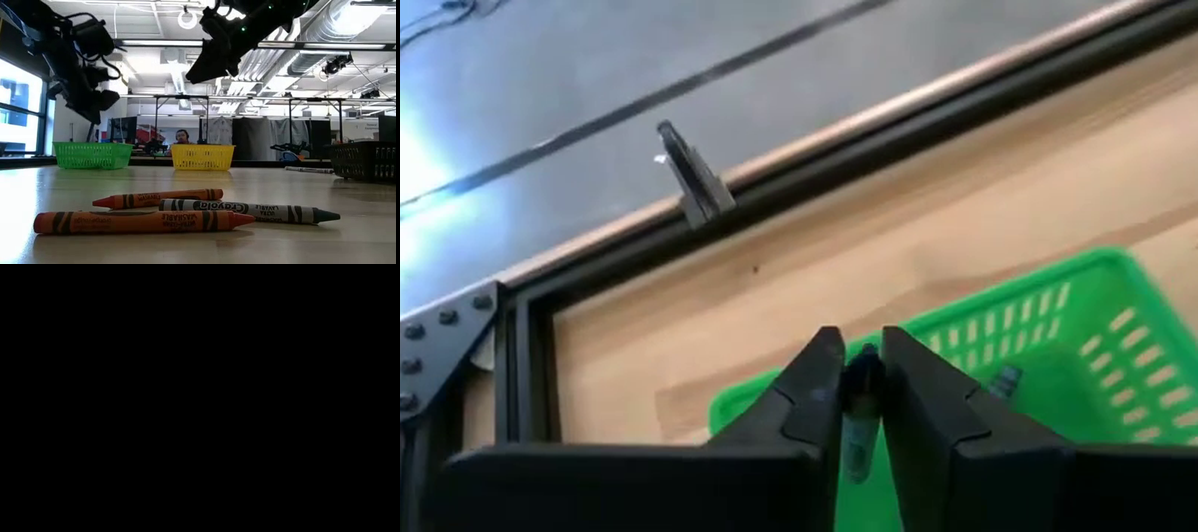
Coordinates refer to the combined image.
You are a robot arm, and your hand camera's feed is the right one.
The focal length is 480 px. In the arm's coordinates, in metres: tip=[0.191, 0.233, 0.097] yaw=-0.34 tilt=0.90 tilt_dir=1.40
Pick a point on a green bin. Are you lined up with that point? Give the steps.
Green bin: pixel (1112, 370)
Going straight down, the gripper lands at: (899, 443)
Offset right in the image ≈ 0.082 m
Offset up in the image ≈ 0.020 m
Image right, in the arm's axes = (cos(yaw), sin(yaw)) = (cos(-0.34), sin(-0.34)) = (0.943, -0.333)
Image up, in the arm's axes = (-sin(yaw), cos(yaw)) = (0.333, 0.943)
Move = offset right × image right + offset up × image up = 0.082 × (0.943, -0.333) + 0.020 × (0.333, 0.943) = (0.084, -0.008) m
Target = tip + move = (0.191, 0.233) + (0.084, -0.008) = (0.275, 0.225) m
Length of the move = √(0.084² + (-0.008)²) = 0.084 m
Lined up (within 0.02 m)? 0.084 ≥ 0.02, so no
